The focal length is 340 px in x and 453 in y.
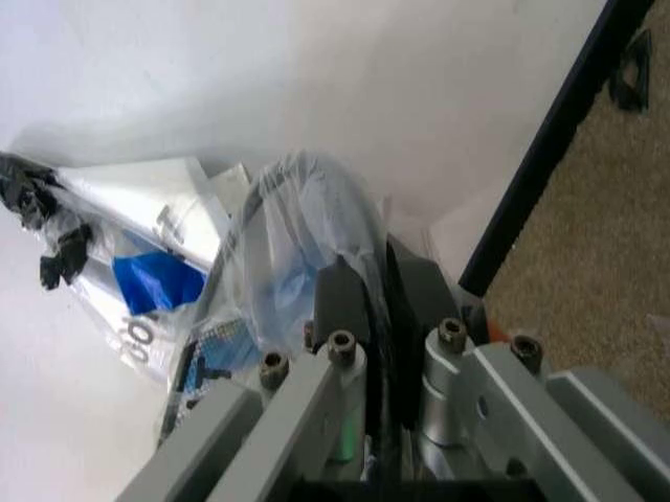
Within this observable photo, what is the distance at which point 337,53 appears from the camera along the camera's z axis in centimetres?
35.8

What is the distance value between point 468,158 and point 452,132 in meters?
0.037

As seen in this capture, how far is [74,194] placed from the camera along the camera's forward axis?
335 millimetres

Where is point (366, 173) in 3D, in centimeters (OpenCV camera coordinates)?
(4.2, -7.5, 41.6)

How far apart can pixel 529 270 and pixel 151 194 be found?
0.466 metres

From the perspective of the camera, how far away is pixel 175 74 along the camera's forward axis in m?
0.340

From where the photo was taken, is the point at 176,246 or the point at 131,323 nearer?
the point at 176,246

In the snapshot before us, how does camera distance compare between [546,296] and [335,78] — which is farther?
[546,296]

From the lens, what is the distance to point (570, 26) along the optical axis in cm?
38.7

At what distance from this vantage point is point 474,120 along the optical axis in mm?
413

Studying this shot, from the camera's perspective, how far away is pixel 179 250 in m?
0.316

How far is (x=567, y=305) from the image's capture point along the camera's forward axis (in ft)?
1.347

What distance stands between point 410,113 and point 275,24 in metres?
0.166

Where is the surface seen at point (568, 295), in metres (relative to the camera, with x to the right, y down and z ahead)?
(0.288, 0.037, 0.413)

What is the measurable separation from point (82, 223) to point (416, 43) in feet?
1.252

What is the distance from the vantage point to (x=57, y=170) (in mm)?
335
